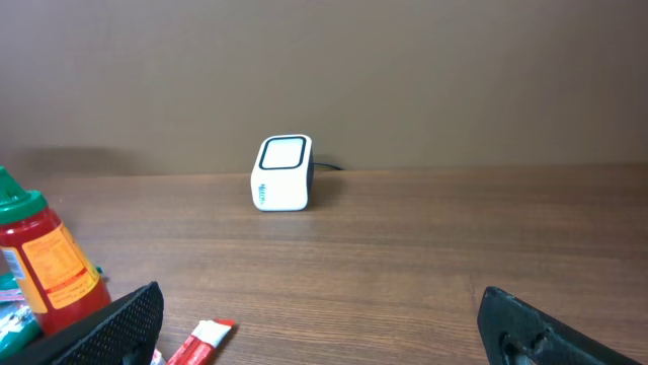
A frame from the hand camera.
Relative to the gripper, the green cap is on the left.
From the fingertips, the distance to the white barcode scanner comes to 422 mm.
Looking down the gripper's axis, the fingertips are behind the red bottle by 161 mm.
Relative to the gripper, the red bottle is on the left.
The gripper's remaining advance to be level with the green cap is 170 mm.
